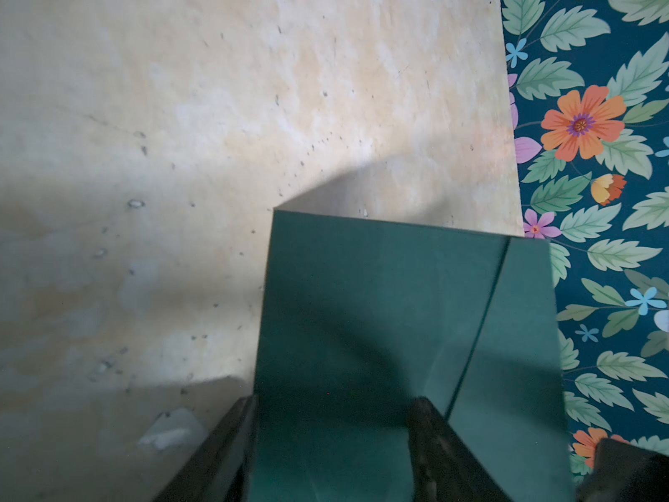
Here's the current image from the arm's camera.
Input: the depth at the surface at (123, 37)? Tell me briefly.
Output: Approximately 0.07 meters.
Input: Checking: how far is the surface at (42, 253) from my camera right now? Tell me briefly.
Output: Roughly 0.06 meters from the viewpoint.
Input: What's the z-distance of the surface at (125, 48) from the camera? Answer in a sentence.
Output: I'd estimate 0.07 meters.
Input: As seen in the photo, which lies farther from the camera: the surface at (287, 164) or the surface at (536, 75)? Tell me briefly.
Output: Looks like the surface at (536, 75).
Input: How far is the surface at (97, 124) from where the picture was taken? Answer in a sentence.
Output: The surface at (97, 124) sits about 0.07 meters away.
